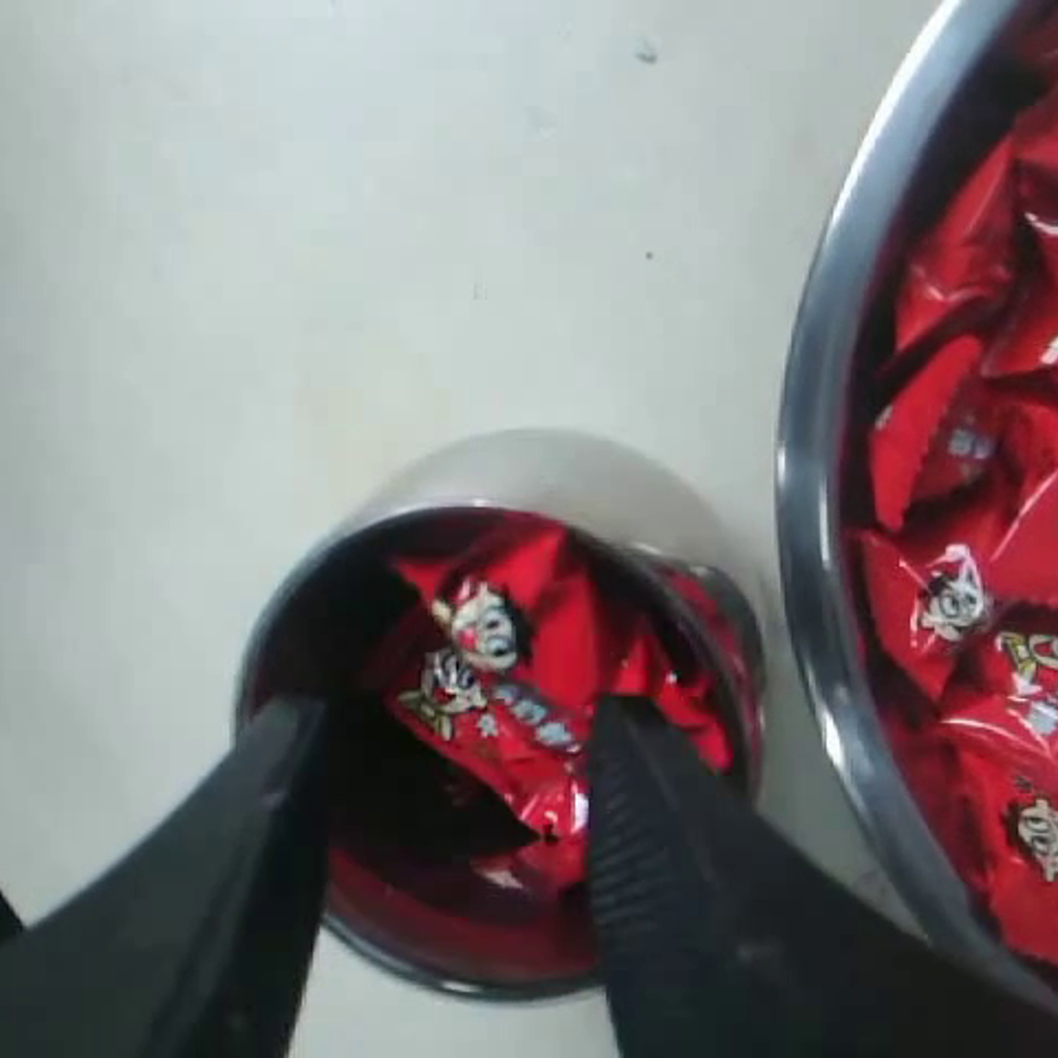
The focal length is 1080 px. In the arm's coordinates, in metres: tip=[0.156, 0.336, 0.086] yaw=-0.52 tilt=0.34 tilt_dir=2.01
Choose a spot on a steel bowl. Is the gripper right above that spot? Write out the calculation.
Steel bowl: pixel (951, 100)
Going straight down, the gripper lands at: (506, 700)
Error right in the image ≈ 0.052 m
Error up in the image ≈ 0.080 m
Image right, in the arm's axes = (cos(yaw), sin(yaw)) = (cos(-0.52), sin(-0.52)) = (0.868, -0.497)
Image up, in the arm's axes = (-sin(yaw), cos(yaw)) = (0.497, 0.868)
Move = error right × image right + error up × image up = 0.052 × (0.868, -0.497) + 0.080 × (0.497, 0.868) = (0.085, 0.044) m
New position = tip + move = (0.156, 0.336) + (0.085, 0.044) = (0.241, 0.380) m
Length of the move = √(0.085² + 0.044²) = 0.096 m
Lined up (within 0.02 m)? 0.096 ≥ 0.02, so no
